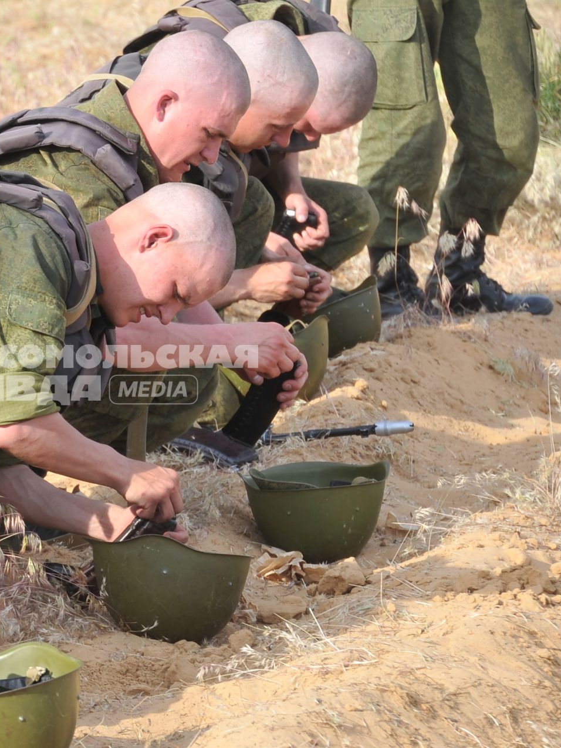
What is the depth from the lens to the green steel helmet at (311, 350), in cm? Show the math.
Edges: (298, 319), (310, 399)
Real size across the view ≈ 34.9 cm
Size in pixels = √((310 − 298)² + (399 − 319)²) = 81 px
Focal length ≈ 2240 px
Depth = focal length × real size / size in pixels = 2240 × 34.9 / 81 = 965.1 cm
